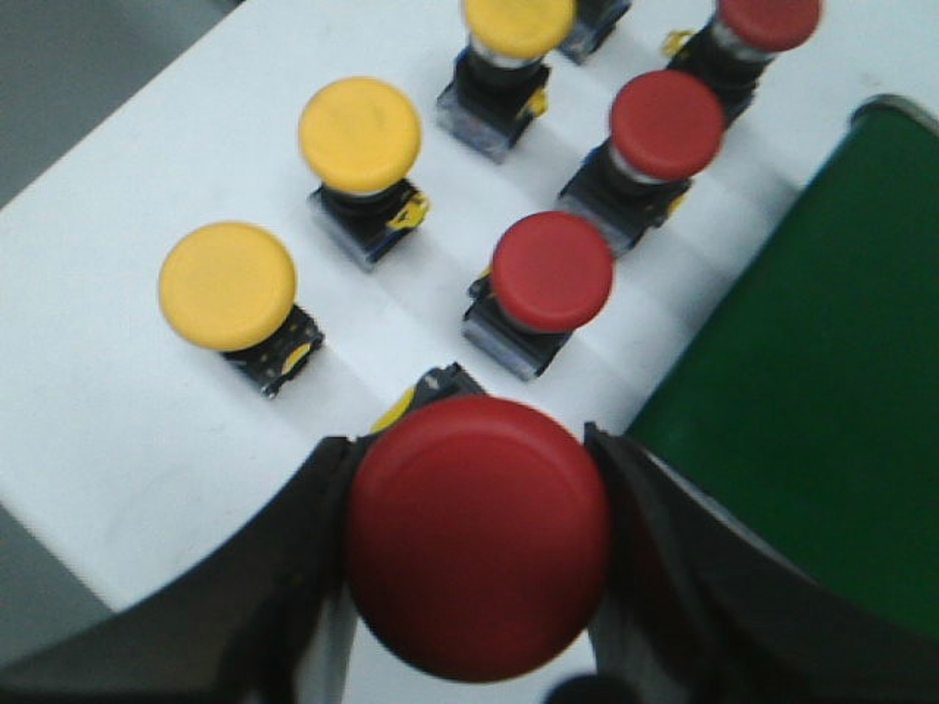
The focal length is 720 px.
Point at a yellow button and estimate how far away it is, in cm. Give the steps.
Position in the image: (226, 277)
Opposite edges: (180, 334), (275, 238)
Apparent size = sqrt((275 - 180)^2 + (334 - 238)^2) = 135 px
True size ≈ 3.8 cm
Depth = focal length * true size / apparent size = 720 * 3.8 / 135 = 20.3 cm
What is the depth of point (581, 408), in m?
0.28
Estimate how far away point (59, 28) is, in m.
1.14
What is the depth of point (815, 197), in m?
0.24
